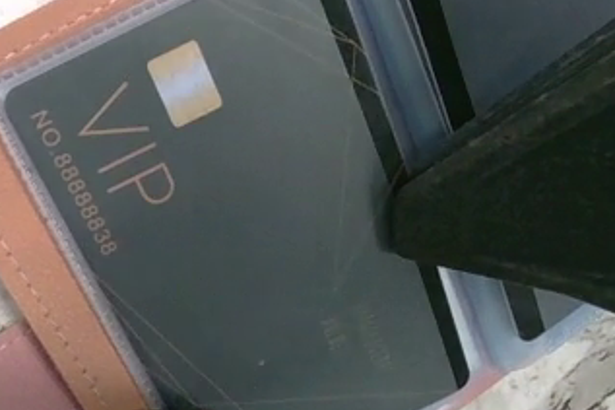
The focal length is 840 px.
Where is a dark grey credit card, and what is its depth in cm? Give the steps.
Pixel: (204, 135)
Edges: (109, 302), (397, 158)
Apparent span = sqrt((397 - 109)^2 + (302 - 158)^2) = 322 px
Physical span ≈ 5.7 cm
Distance = focal length * physical span / apparent span = 840 * 5.7 / 322 = 14.9 cm
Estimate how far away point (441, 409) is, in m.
0.17
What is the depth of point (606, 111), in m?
0.11
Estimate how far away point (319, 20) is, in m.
0.14
